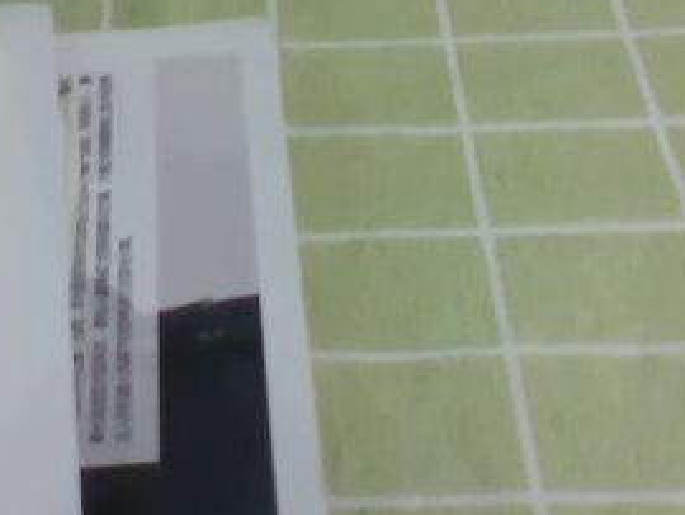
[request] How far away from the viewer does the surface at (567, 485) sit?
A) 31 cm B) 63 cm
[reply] A
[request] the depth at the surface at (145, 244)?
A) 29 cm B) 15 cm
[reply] A
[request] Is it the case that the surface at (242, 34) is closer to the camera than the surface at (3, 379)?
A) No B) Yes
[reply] A
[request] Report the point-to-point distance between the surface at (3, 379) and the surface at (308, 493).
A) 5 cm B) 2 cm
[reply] A
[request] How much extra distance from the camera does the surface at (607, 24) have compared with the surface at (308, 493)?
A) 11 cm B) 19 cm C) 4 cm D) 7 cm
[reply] B
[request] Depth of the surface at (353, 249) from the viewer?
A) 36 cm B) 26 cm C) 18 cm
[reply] A
